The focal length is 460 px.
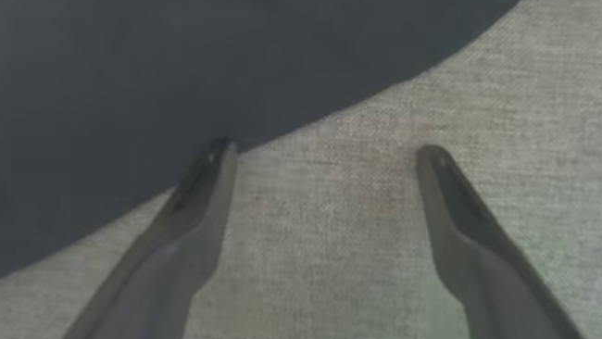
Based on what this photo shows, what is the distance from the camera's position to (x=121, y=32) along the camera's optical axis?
10.3 cm

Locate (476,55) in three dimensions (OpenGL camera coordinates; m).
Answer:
(0.039, 0.026, -0.099)

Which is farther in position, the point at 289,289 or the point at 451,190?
the point at 289,289

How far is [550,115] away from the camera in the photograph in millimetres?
99

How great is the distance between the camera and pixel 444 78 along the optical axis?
0.10 metres

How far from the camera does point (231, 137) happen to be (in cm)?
10.6

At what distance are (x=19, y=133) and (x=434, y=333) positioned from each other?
108 mm

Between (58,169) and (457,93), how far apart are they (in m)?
0.10

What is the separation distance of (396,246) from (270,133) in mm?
38

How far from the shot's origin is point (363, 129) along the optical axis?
0.340 ft

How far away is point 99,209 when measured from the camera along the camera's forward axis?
0.11m

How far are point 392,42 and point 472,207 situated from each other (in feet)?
0.13

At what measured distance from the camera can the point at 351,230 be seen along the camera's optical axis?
10.7 centimetres

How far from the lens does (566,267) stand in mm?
103

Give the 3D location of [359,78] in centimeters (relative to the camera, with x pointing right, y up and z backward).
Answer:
(1.4, 2.1, -10.2)

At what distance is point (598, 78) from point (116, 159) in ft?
0.36

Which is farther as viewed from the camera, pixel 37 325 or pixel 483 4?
pixel 37 325

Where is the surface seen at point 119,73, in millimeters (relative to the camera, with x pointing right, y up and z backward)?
(-42, 22, -104)

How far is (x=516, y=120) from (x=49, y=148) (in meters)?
0.11

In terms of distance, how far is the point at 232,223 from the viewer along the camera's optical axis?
10.8cm
